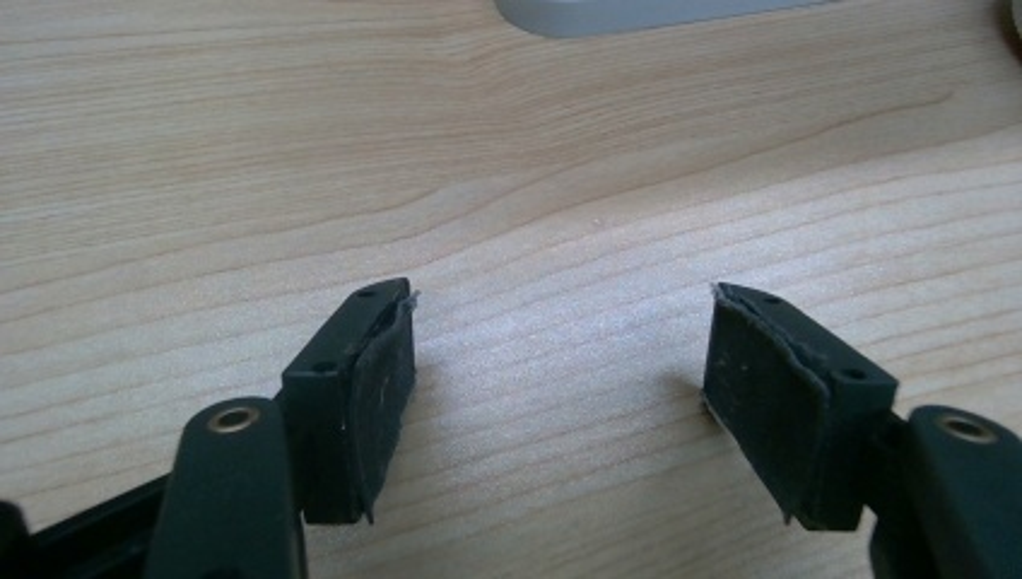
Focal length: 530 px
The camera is 104 millimeters above the table.
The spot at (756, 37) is 0 millimeters above the table.
